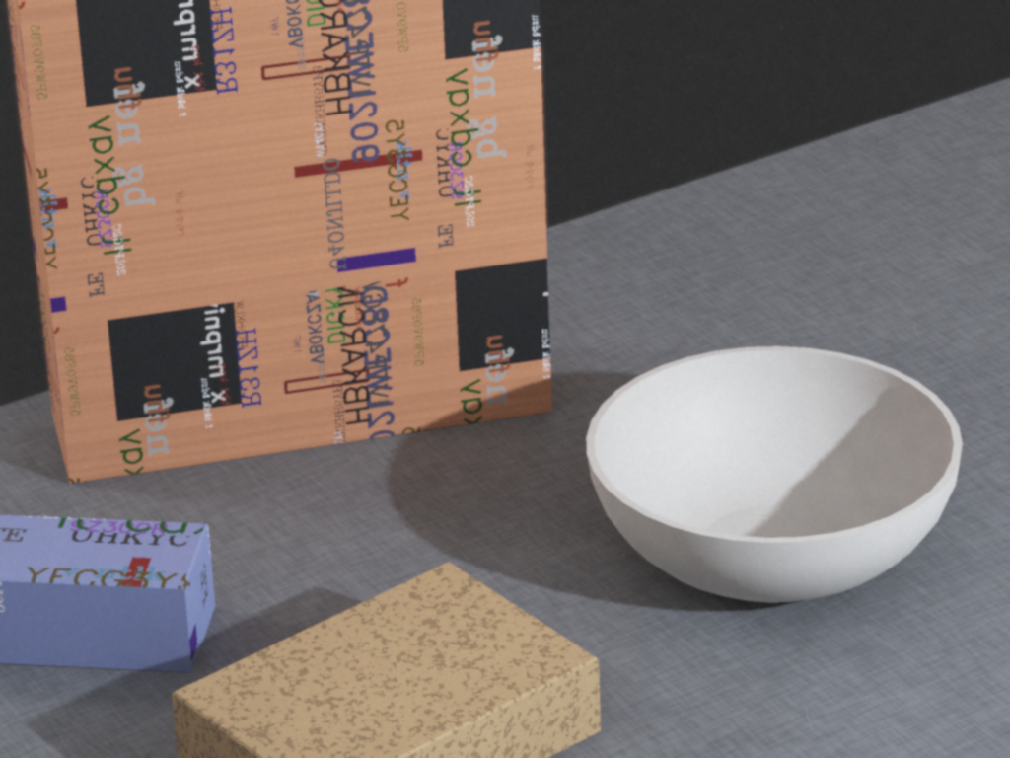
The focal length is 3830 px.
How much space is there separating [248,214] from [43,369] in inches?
57.74

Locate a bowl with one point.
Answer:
[773,469]

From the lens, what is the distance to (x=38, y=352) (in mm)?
2918

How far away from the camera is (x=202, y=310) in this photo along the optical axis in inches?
57.80

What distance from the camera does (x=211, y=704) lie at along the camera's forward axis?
1307mm

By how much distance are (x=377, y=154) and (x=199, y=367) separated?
4.33 inches

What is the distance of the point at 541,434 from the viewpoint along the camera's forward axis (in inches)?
59.59

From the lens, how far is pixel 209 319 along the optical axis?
1471mm

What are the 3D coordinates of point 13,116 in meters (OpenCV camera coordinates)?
(-0.419, -0.223, 3.268)

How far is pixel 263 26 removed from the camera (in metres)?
1.415

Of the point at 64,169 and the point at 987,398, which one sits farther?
the point at 987,398

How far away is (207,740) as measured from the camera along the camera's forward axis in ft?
4.285

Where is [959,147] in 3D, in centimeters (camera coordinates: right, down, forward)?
(20.3, -10.3, 171.4)

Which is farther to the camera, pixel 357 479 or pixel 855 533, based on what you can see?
pixel 357 479

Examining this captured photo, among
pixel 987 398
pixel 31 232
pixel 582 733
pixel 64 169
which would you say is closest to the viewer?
pixel 582 733

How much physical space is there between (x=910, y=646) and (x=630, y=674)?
0.334ft

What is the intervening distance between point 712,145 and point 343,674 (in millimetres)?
1896

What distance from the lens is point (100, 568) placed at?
137.2cm
